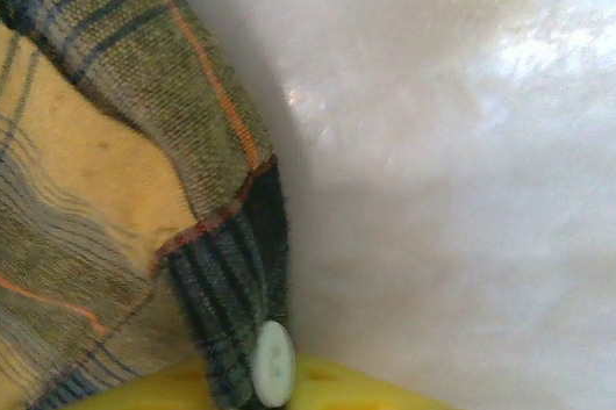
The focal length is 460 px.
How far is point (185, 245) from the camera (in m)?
0.07
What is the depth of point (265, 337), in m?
0.07
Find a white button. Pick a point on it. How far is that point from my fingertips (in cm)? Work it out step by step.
Where the fingertips would meet: pixel (256, 372), depth ≈ 9.3 cm
White button: pixel (274, 364), depth ≈ 7.0 cm
Ahead = object depth - fingertip depth = 7.0 - 9.3 = -2.3 cm
Right of the fingertips ≈ 0.3 cm
Down from the fingertips ≈ -1.0 cm
Total distance = sqrt(ahead^2 + right^2 + down^2) = sqrt((-2.3)^2 + 0.3^2 + (-1.0)^2) = 2.5 cm
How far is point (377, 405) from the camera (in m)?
0.07
